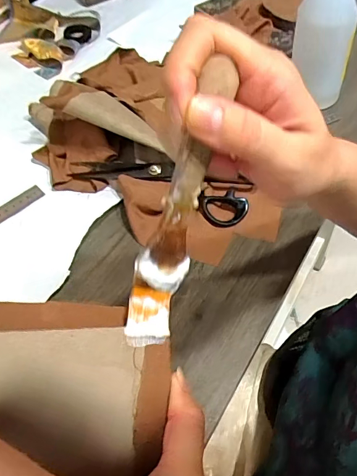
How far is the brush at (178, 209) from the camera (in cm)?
19.6
